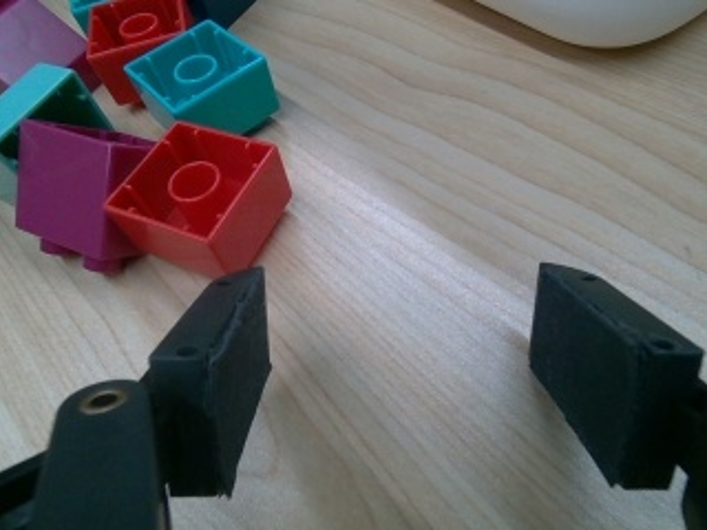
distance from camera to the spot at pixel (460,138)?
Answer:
14.4 cm
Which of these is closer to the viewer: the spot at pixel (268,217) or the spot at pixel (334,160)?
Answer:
the spot at pixel (268,217)
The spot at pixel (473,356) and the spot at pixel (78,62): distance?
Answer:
16.3 cm
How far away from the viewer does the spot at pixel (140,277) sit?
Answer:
13.1 cm
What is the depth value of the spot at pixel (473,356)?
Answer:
10.9 cm
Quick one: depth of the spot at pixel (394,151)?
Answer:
14.5 cm
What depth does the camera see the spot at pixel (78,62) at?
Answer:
16.6 cm
